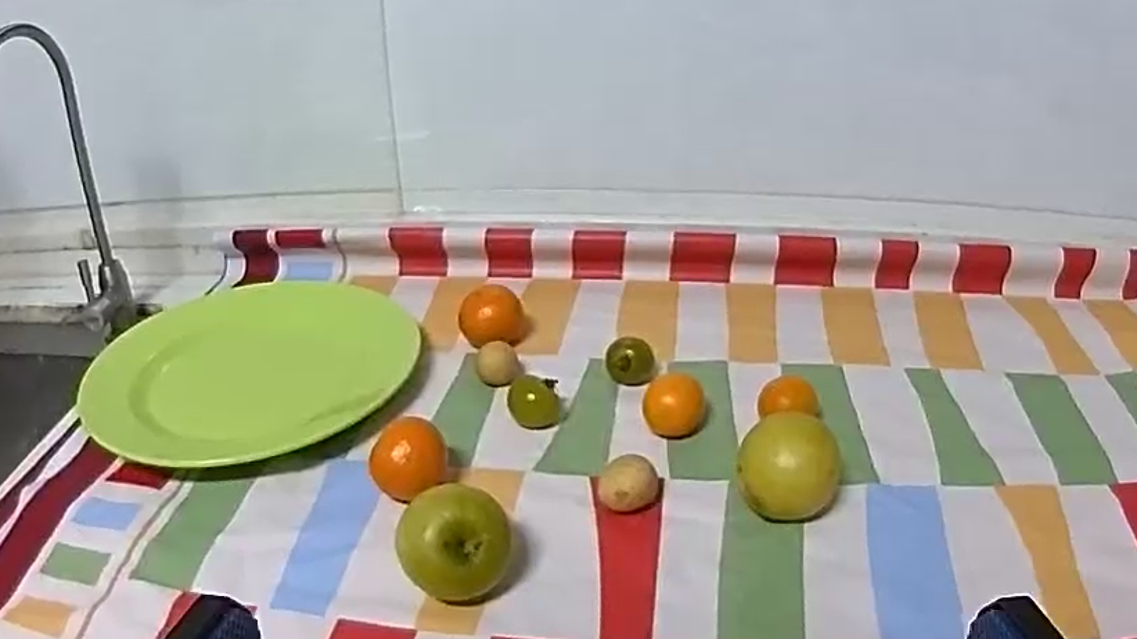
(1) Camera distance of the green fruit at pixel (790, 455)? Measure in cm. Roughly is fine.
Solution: 38 centimetres
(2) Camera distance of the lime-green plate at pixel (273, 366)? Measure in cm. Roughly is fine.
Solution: 51 centimetres
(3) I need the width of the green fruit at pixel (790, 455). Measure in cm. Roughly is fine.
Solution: 5 centimetres
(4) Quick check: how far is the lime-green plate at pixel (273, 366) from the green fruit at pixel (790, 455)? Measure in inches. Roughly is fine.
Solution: 13 inches
